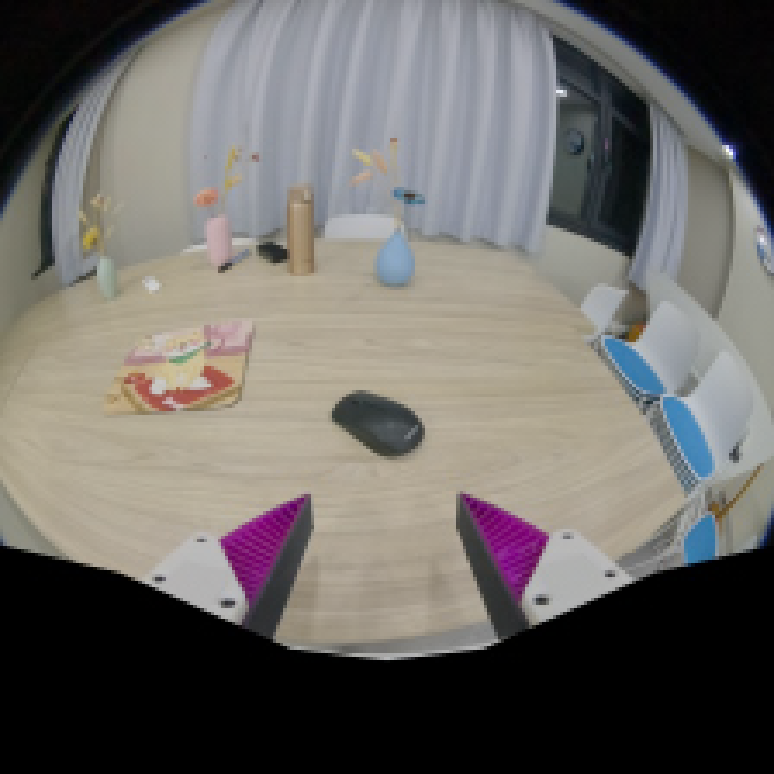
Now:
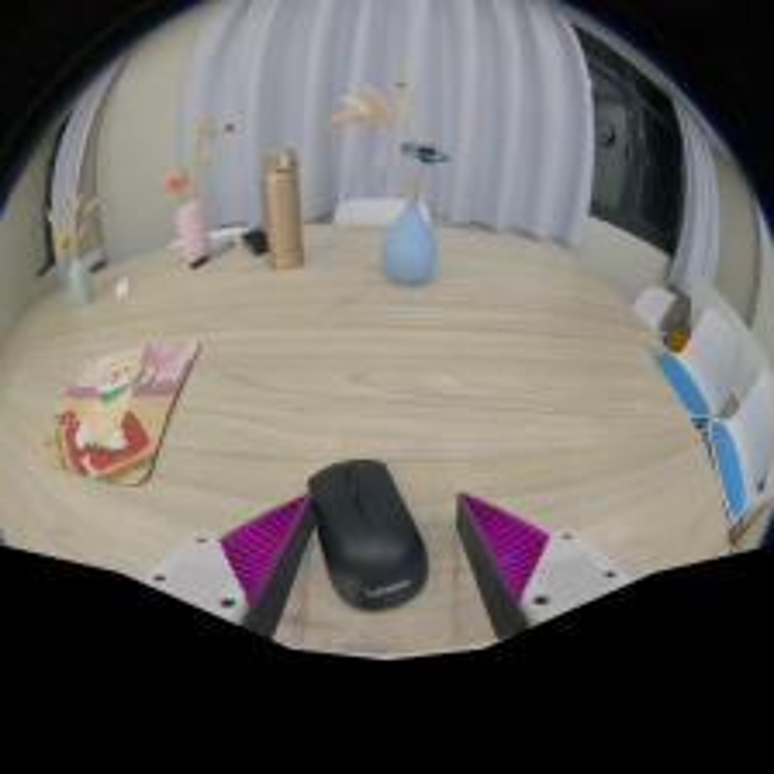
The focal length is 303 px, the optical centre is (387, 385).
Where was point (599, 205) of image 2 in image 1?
[558, 214]
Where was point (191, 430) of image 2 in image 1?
[266, 371]
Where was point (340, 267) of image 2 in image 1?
[343, 274]
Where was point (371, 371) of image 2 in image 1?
[377, 338]
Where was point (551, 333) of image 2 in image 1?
[494, 317]
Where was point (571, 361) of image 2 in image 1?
[507, 334]
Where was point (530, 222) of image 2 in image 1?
[492, 233]
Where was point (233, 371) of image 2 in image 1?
[286, 339]
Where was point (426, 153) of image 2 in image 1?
[410, 197]
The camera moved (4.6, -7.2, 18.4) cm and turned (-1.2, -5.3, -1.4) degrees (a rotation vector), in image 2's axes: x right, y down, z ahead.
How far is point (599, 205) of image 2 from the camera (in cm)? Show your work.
Match in image 1: (558, 214)
Lens distortion: too large to triangulate
Depth ≈ 100.9 cm
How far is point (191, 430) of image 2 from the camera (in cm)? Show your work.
Match in image 1: (266, 371)
Lens distortion: too large to triangulate
Depth ≈ 23.2 cm
